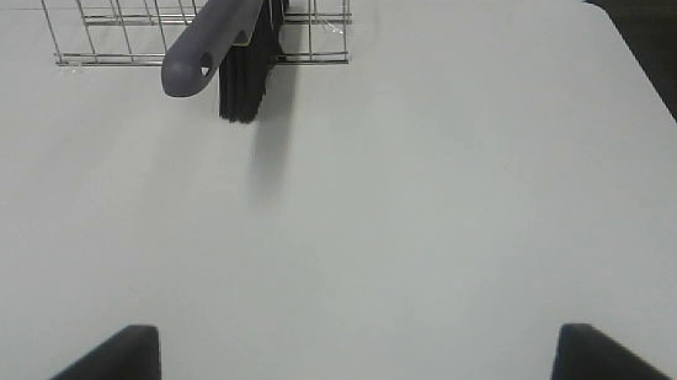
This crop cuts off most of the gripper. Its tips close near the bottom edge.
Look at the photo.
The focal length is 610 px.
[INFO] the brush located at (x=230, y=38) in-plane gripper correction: Left: 79 millimeters, up: 29 millimeters
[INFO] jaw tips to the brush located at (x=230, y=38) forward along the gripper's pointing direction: 338 millimeters
